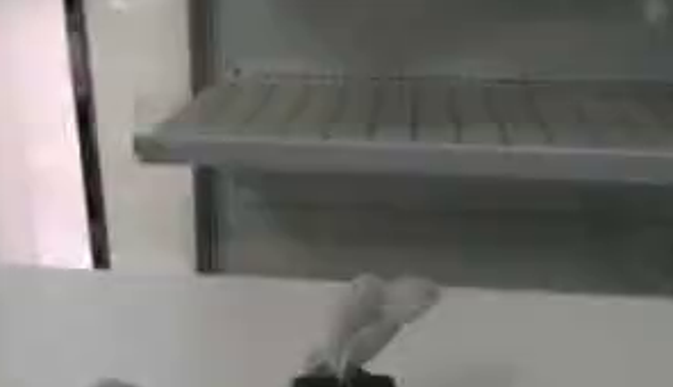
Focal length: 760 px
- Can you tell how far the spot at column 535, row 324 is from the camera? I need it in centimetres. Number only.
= 37
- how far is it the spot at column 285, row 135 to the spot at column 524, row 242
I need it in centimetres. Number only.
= 55
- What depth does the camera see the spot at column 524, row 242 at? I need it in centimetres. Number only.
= 132
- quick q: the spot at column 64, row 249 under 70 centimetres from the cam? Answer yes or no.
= No
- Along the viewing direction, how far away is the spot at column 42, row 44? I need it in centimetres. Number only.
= 158
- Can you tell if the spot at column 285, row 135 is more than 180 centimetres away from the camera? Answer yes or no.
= No
